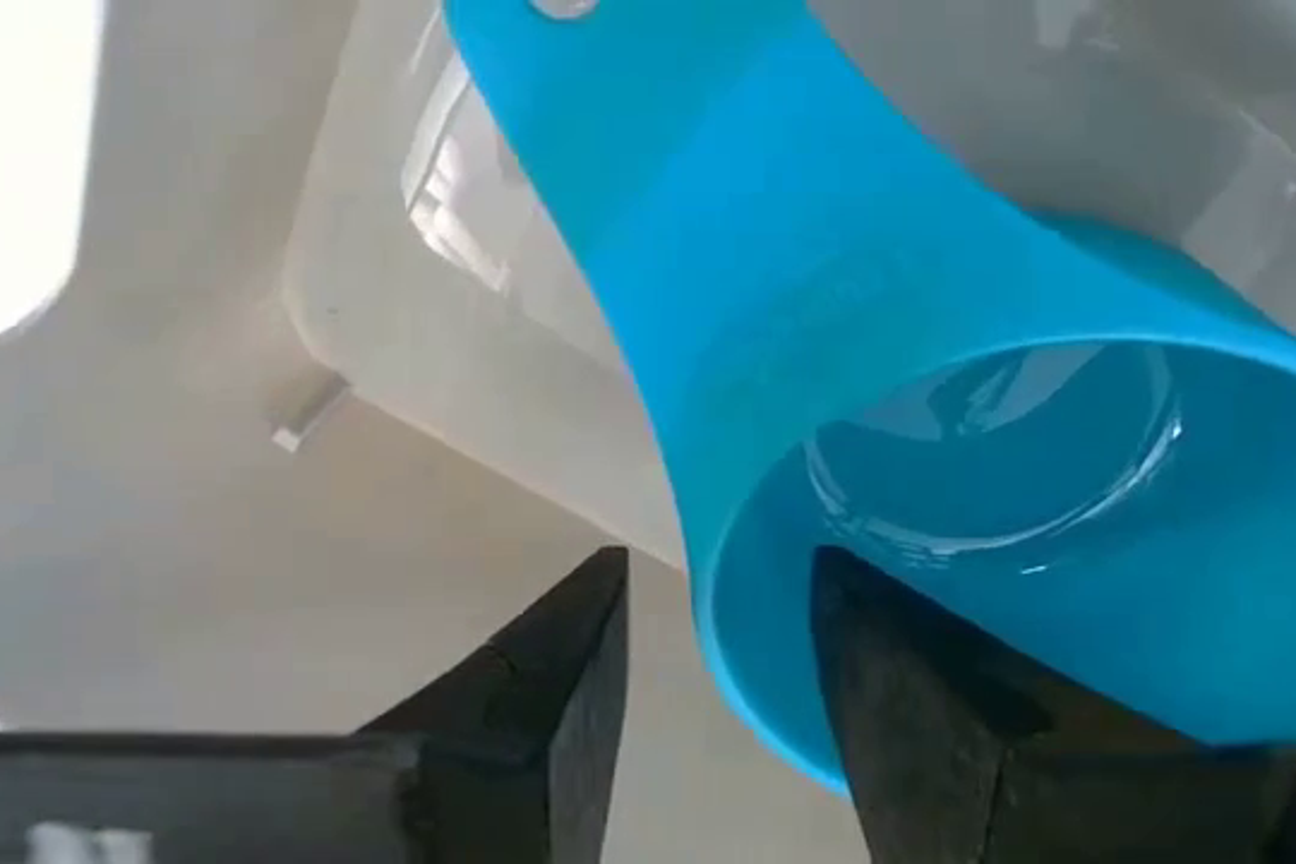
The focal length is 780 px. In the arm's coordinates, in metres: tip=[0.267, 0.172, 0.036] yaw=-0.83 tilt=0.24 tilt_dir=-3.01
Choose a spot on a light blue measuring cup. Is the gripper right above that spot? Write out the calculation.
Light blue measuring cup: pixel (903, 313)
Where the gripper would land: (716, 575)
Offset right in the image ~ 0.018 m
Offset up in the image ~ 0.043 m
Image right, in the arm's axes = (cos(yaw), sin(yaw)) = (cos(-0.83), sin(-0.83)) = (0.675, -0.738)
Image up, in the arm's axes = (-sin(yaw), cos(yaw)) = (0.738, 0.675)
Move = offset right * image right + offset up * image up = 0.018 * (0.675, -0.738) + 0.043 * (0.738, 0.675) = (0.044, 0.016) m
Goal = tip + move = (0.267, 0.172) + (0.044, 0.016) = (0.311, 0.188) m
Length of the move = sqrt(0.044**2 + 0.016**2) = 0.047 m
Lined up (within 0.02 m)? 0.047 >= 0.02, so no
